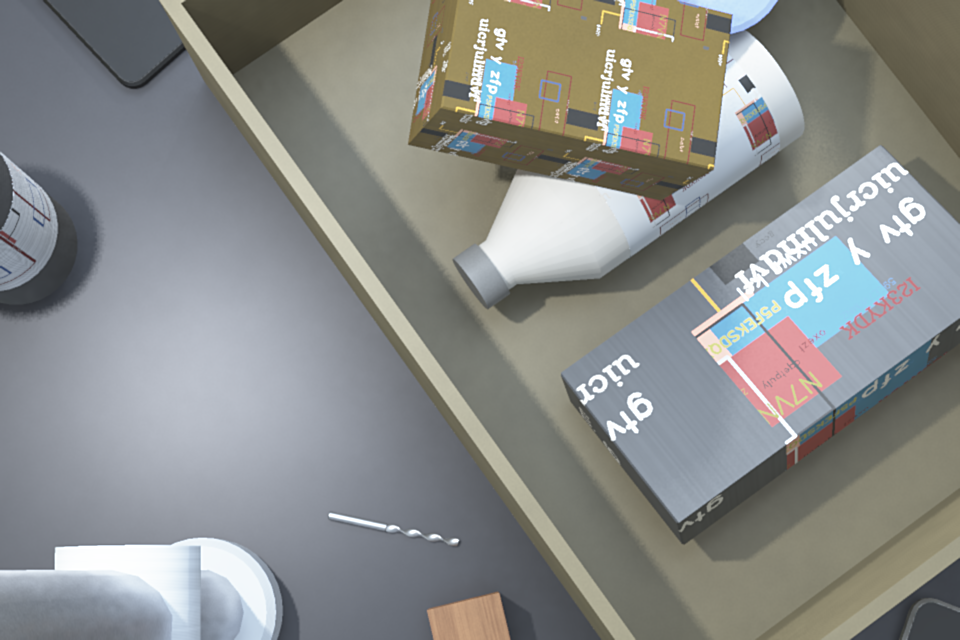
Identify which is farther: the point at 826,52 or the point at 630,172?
the point at 826,52

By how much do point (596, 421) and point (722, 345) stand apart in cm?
7.0

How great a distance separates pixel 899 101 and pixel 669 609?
0.940 feet

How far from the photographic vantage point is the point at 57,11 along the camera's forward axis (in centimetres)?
82.4

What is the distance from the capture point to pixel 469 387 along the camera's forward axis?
0.800 m

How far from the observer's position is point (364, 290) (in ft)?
2.303

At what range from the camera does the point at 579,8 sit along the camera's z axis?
2.247ft

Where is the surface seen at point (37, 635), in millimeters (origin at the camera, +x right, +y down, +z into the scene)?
(-116, 82, 416)

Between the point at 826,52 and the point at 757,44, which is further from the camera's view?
the point at 826,52

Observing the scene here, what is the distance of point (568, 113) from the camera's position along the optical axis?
67.6 centimetres

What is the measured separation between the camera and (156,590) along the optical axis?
57.3 centimetres

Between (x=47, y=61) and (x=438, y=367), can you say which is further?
(x=47, y=61)

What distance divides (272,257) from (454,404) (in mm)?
176

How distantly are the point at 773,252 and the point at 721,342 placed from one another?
53mm

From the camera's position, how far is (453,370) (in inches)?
31.54

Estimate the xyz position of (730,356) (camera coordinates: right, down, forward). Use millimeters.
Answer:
(118, 17, 753)

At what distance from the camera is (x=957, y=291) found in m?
0.746
